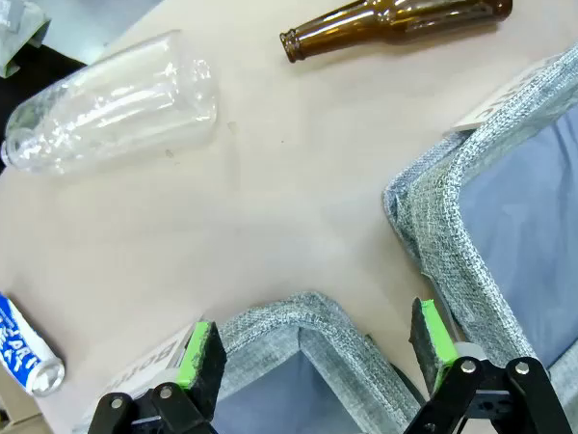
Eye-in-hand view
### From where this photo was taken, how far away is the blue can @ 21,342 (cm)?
26 centimeters

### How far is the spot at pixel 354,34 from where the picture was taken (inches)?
9 inches

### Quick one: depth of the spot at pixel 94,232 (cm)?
29 centimeters

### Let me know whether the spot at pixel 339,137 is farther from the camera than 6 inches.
Yes

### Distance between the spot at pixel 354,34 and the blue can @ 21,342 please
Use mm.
403 millimeters

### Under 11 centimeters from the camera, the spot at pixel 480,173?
No

